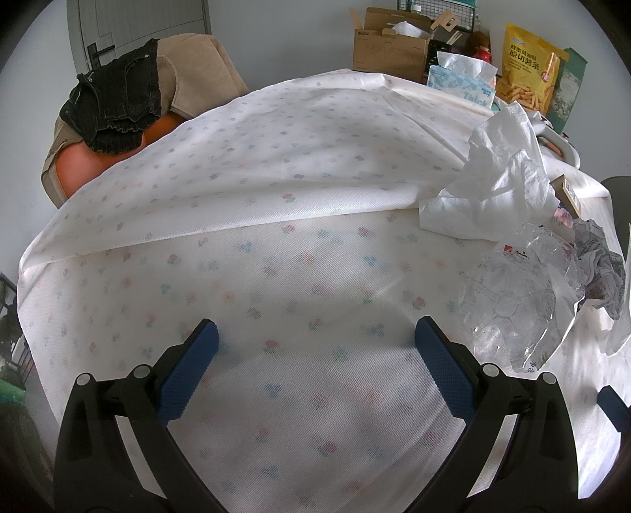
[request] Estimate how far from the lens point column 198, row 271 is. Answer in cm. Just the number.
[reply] 13.5
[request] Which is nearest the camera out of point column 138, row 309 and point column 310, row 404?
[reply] point column 310, row 404
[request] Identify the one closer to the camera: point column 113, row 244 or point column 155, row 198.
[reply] point column 113, row 244
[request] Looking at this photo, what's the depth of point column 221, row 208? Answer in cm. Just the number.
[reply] 14.4
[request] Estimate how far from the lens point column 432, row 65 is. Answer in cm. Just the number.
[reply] 32.6
